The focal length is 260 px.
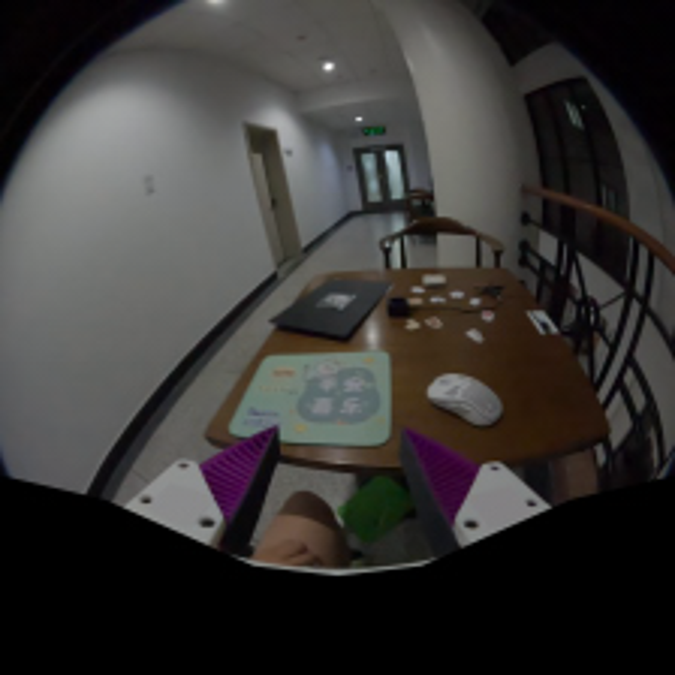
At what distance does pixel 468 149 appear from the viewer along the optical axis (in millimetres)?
1146

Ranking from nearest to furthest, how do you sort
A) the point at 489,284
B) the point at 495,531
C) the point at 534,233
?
1. the point at 495,531
2. the point at 489,284
3. the point at 534,233

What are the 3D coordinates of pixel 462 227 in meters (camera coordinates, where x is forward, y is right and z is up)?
(1.297, 0.713, 0.624)

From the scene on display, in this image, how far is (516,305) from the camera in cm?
57.6

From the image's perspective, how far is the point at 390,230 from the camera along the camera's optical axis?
479.3cm

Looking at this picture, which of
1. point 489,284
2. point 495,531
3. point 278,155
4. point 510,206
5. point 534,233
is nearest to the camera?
point 495,531

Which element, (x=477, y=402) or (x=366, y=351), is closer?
(x=477, y=402)

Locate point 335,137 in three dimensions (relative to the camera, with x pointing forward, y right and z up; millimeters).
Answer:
(5269, -50, 5061)

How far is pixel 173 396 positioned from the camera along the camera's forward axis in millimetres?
1680

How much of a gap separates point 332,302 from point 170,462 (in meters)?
1.363

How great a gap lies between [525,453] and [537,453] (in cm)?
2.2

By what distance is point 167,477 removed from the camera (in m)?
0.079

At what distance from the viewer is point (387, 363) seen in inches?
19.15

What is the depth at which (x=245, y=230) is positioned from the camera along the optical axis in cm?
255.6

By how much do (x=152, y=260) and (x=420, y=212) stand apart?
4035 millimetres

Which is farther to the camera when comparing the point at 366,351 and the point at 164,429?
the point at 164,429

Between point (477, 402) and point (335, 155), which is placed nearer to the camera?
point (477, 402)

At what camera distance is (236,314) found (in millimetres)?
2533

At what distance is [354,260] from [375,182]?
400.0cm

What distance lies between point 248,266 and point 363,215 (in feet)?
16.632

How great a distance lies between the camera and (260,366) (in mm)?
540

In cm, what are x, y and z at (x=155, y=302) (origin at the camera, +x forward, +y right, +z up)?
(155.4, -131.7, 24.3)
